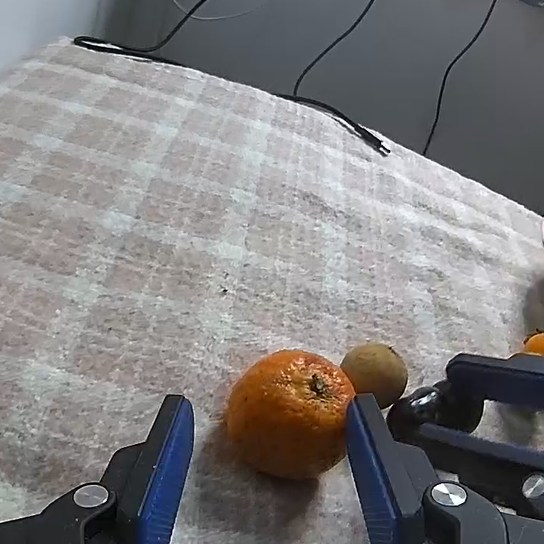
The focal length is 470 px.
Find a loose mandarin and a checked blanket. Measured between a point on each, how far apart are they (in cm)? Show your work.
Loose mandarin: at (289, 412), depth ~ 12.0 cm
Checked blanket: at (51, 237), depth ~ 16.3 cm
Difference in the image plane ~ 10.3 cm
Depth difference = 16.3 - 12.0 = 4.3 cm
Distance = sqrt(difference in the image plane**2 + depth difference**2) = sqrt(10.3**2 + 4.3**2) = 11.2 cm
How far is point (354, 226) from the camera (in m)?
0.24
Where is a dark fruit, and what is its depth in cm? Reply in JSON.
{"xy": [420, 410], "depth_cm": 15.8}
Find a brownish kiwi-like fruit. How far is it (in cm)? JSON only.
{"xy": [375, 373], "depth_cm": 15.5}
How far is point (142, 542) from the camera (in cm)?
7.1
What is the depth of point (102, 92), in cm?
23.9
